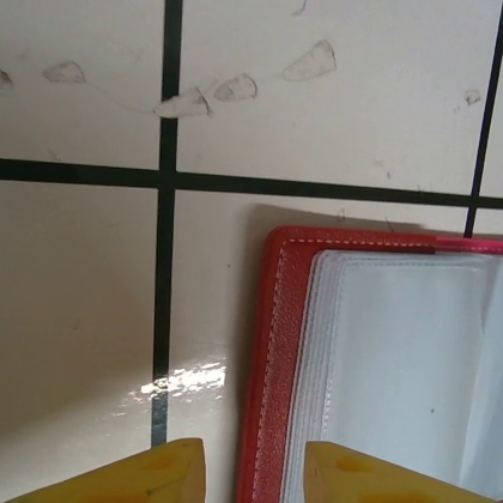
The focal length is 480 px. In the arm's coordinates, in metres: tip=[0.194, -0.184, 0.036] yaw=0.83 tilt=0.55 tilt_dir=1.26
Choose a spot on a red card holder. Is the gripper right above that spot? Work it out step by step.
Red card holder: pixel (262, 395)
Where the gripper would land: (197, 401)
Offset right in the image ~ 0.016 m
Offset up in the image ~ 0.001 m
Image right, in the arm's axes = (cos(yaw), sin(yaw)) = (cos(0.83), sin(0.83)) = (0.675, 0.738)
Image up, in the arm's axes = (-sin(yaw), cos(yaw)) = (-0.738, 0.675)
Move = offset right * image right + offset up * image up = 0.016 * (0.675, 0.738) + 0.001 * (-0.738, 0.675) = (0.010, 0.012) m
Target = tip + move = (0.194, -0.184) + (0.010, 0.012) = (0.204, -0.172) m
Length of the move = sqrt(0.010**2 + 0.012**2) = 0.016 m
Lined up (within 0.02 m)? 0.016 < 0.02, so yes
